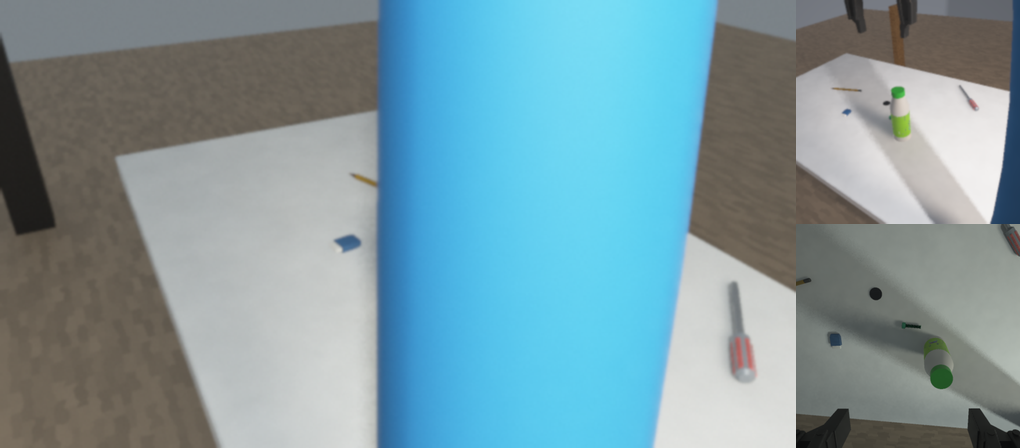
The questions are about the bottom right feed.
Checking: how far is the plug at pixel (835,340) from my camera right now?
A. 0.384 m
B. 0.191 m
A.
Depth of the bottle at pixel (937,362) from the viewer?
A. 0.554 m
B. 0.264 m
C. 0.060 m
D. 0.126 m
B.
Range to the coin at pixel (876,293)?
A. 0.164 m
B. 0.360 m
B.
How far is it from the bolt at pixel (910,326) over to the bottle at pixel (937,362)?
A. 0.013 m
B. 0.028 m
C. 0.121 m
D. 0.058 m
C.
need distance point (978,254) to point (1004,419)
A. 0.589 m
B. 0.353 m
B.
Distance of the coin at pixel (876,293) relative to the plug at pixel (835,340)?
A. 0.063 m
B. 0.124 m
B.
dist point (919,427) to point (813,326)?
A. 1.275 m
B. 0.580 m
A.
